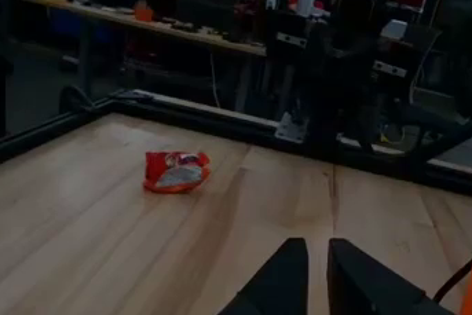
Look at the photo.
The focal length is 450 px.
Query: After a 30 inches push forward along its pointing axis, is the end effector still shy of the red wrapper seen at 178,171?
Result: nope
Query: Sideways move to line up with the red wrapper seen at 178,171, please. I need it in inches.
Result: left 5.3 inches
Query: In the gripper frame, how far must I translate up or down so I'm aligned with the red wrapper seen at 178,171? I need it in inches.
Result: down 4.3 inches
